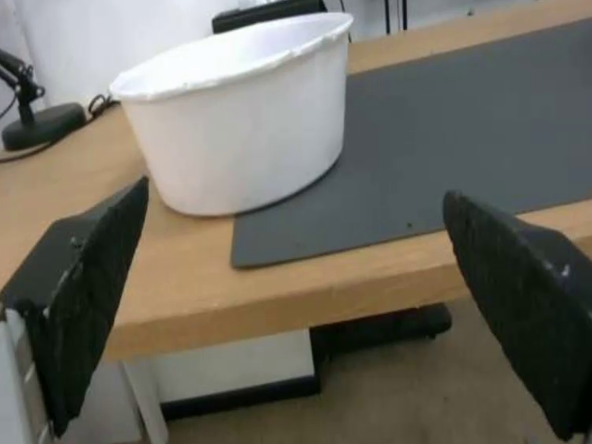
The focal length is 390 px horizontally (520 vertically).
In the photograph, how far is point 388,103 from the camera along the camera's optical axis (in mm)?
472

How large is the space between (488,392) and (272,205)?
1008 millimetres

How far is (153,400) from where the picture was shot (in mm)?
1101

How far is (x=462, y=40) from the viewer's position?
2.167 feet

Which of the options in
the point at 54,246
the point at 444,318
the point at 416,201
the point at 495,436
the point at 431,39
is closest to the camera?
the point at 54,246

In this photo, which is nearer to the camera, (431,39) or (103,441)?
(431,39)

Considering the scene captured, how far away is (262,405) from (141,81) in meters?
0.943

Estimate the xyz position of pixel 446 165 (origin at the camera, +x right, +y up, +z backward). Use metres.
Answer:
(0.125, 0.036, -0.331)

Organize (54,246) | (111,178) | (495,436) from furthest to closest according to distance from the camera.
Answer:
(495,436)
(111,178)
(54,246)

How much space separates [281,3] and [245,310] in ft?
1.891

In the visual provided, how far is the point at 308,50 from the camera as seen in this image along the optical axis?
27.7 centimetres

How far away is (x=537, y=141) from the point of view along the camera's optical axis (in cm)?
33.6

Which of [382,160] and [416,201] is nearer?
[416,201]

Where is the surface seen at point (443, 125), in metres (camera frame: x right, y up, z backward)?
(0.146, 0.073, -0.395)

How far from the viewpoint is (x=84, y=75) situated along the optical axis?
32.52 inches

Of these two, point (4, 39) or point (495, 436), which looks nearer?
point (4, 39)

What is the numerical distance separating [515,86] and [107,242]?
471mm

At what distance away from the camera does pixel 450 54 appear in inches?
23.62

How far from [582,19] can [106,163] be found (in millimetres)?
734

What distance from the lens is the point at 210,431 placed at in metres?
1.133

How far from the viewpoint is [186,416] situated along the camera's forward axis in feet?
3.856

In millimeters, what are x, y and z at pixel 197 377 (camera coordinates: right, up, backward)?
(-299, -354, -1161)

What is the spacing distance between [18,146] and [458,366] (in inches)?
46.28
